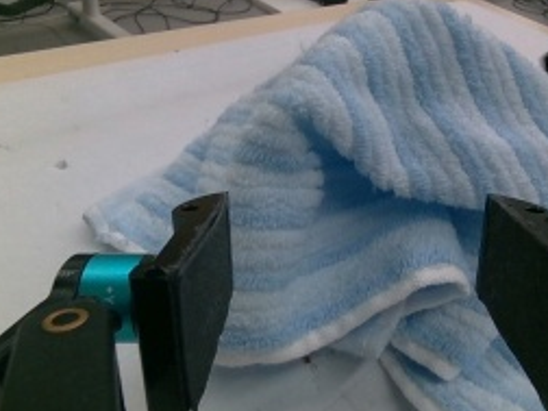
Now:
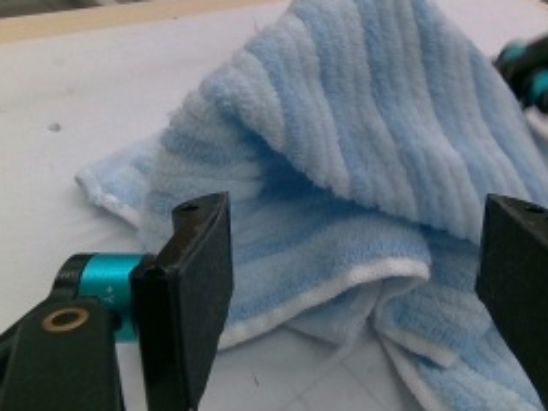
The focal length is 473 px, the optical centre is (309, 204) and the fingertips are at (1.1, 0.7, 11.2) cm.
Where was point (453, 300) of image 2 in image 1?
[454, 314]
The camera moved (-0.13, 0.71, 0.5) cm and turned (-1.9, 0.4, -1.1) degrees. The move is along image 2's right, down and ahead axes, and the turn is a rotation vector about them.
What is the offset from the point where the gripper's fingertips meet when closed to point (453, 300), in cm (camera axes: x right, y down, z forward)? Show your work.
In image 1: (454, 314)
Lens distortion: small
Without the rotation = (454, 314) rotated by (1.9, -0.4, 1.1) degrees = (447, 300)
Shift in x = 447 − 453 = -6 px, too small to triangulate
Depth ≈ 16.4 cm
Right of the camera = (x − centre x) × depth ÷ focal length = (453 − 309) × 16.4 ÷ 473 = 5.0 cm
Down from the camera = (y − centre y) × depth ÷ focal length = (300 − 204) × 16.4 ÷ 473 = 3.3 cm
From the fingertips = (right, down, depth) − fingertips = (5.0, 3.3, 16.4) − (1.1, 0.7, 11.2) = (3.9, 2.6, 5.2) cm
Between the fingers? no
